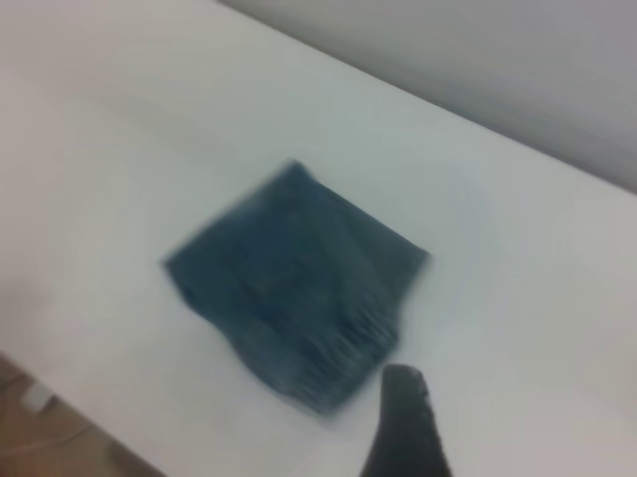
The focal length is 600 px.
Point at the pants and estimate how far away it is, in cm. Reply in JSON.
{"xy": [299, 283], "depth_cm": 67.6}
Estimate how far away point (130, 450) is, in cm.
59.2
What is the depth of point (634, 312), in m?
0.66
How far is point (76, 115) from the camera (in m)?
0.82
